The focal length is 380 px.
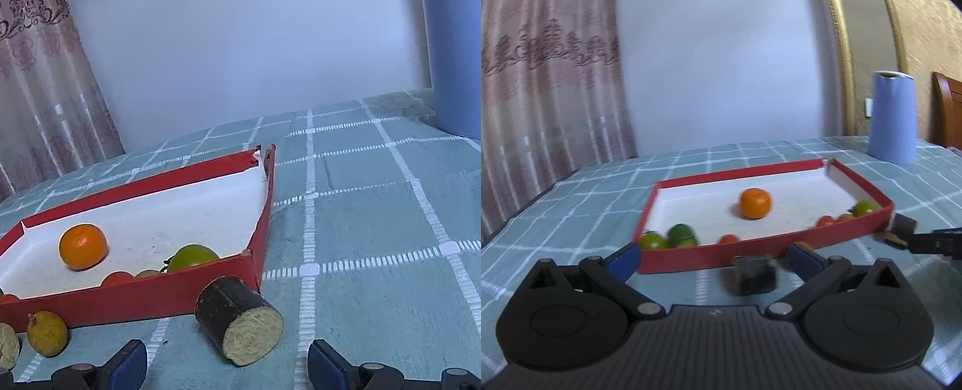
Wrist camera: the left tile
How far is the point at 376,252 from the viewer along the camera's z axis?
23.0cm

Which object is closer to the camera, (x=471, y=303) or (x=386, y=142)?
(x=471, y=303)

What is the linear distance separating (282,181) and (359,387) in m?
0.297

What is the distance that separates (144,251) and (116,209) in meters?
0.110

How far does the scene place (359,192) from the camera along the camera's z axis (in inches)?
12.15

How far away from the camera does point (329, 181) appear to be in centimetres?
34.7

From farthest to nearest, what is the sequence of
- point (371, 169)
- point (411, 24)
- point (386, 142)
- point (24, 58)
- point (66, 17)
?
point (66, 17)
point (24, 58)
point (411, 24)
point (386, 142)
point (371, 169)

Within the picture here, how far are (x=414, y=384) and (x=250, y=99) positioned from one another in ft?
3.820

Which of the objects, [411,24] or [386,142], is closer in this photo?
[386,142]

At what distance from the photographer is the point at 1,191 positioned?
3.461 ft

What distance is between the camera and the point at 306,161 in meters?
0.408

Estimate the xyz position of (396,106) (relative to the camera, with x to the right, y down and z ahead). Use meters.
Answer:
(0.233, -0.139, 0.537)

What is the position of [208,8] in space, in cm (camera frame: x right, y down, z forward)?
(-9.5, -59.3, 110.2)

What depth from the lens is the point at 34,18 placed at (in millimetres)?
1179

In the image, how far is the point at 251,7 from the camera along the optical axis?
1050 millimetres

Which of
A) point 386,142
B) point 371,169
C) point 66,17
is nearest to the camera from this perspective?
point 371,169

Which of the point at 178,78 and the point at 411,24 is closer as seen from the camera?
the point at 411,24

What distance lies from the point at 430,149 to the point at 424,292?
224mm

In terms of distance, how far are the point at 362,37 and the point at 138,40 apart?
0.742m

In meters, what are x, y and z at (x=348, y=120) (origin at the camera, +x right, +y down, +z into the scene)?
(0.150, -0.107, 0.518)

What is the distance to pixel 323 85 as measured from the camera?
1081 mm

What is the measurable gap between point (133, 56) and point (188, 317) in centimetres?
125.7

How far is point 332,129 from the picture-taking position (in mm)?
497
